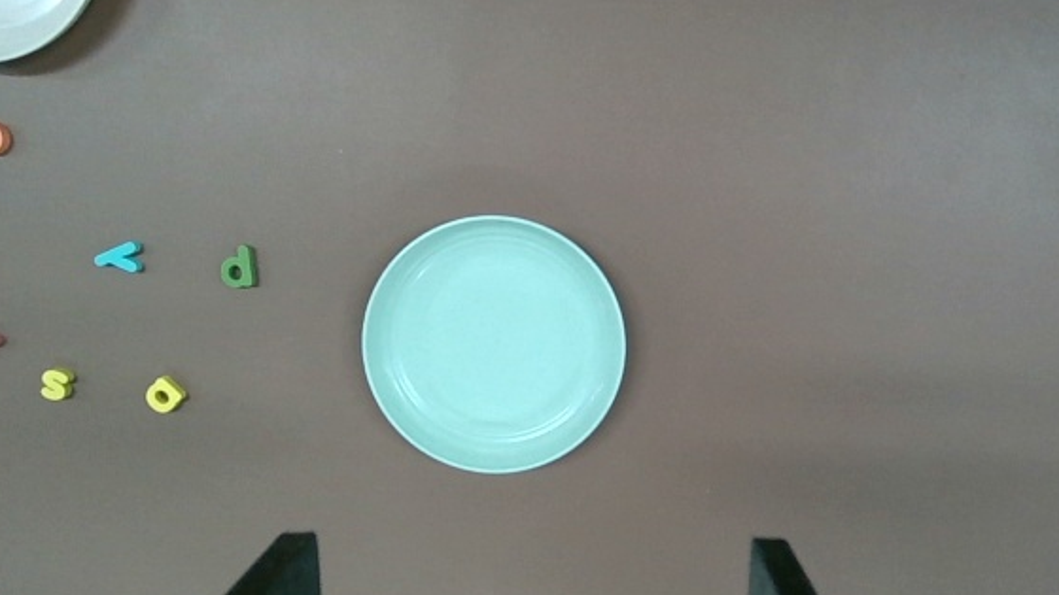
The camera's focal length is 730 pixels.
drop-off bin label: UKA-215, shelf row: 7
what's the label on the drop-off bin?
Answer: UKA-215
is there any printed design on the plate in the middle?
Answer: no, it's one plain color with a shiny finish and no printed design.
need width of the green plate @ (494, 344)
Answer in inches. Roughly is fine. Number only.
Answer: 8
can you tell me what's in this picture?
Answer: a mint green plate sits on a plain grayish-brown surface with some small colorful letters to its left, part of a whitish dish in the top left corner, and two dark gripper tips at the bottom edge.
